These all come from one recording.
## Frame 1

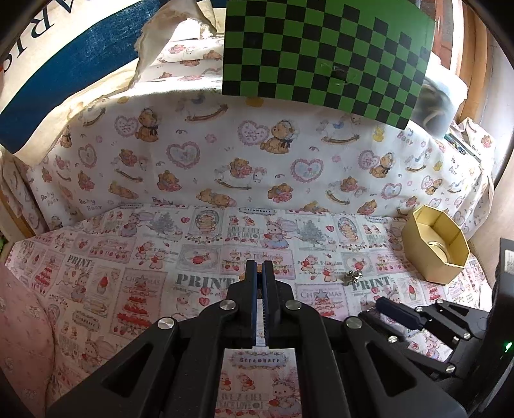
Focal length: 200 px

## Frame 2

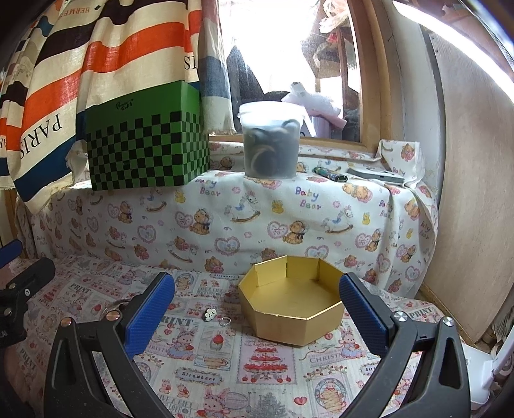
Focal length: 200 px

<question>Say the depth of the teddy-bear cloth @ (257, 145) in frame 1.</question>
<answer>18.2 centimetres</answer>
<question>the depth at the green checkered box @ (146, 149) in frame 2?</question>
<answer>20.9 centimetres</answer>
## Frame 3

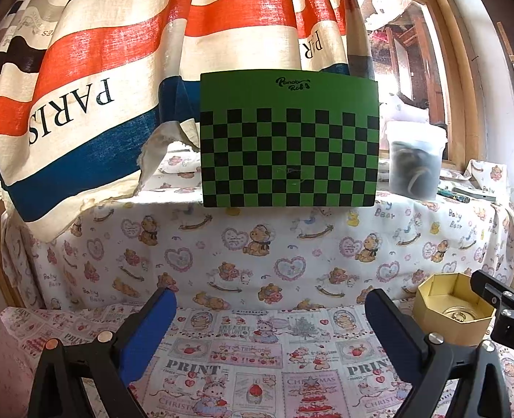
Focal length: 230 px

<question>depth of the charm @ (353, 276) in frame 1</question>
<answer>18.8 centimetres</answer>
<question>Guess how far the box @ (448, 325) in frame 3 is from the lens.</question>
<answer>14.7 centimetres</answer>
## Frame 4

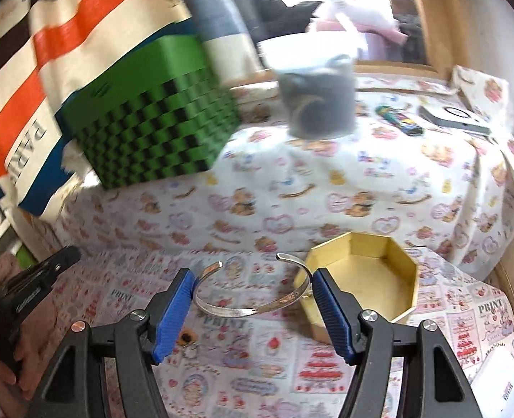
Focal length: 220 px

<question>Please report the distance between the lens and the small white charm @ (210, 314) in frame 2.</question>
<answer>20.6 centimetres</answer>
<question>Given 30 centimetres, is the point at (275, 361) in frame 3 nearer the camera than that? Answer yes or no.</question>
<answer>Yes</answer>
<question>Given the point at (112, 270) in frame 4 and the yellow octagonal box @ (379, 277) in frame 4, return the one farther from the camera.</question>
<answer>The point at (112, 270) in frame 4</answer>
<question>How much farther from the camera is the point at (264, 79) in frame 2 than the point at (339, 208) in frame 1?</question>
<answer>36.8 centimetres</answer>
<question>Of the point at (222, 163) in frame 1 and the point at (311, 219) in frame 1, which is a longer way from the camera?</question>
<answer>The point at (311, 219) in frame 1</answer>
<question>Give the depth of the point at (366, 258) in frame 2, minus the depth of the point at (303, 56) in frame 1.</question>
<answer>17.4 centimetres</answer>
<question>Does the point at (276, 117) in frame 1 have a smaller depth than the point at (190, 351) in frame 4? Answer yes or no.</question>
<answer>Yes</answer>
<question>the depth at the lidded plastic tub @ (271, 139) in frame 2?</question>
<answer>24.1 centimetres</answer>
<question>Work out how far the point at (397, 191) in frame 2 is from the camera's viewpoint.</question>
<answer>23.9 centimetres</answer>
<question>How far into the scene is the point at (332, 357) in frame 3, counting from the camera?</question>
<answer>17.9 centimetres</answer>
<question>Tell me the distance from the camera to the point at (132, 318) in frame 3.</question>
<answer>7.4 centimetres</answer>
